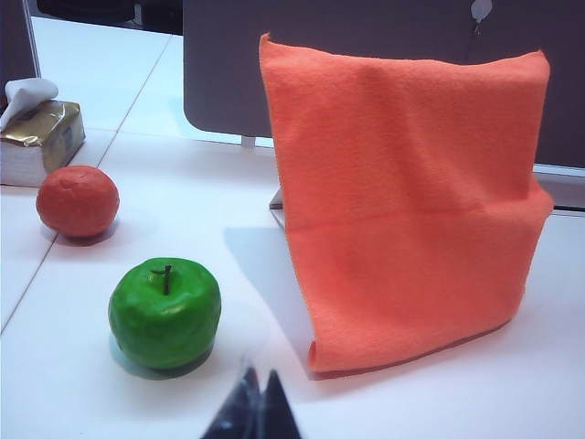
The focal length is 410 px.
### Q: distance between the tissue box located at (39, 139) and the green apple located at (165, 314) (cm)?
Around 31.7 centimeters, point to point.

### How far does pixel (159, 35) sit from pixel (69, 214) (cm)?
Close to 97.7 centimeters.

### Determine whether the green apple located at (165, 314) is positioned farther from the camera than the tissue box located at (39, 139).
No.

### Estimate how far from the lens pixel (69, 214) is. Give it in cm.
39.4 centimeters or so.

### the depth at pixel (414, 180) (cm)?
Looks like 34.0 centimeters.

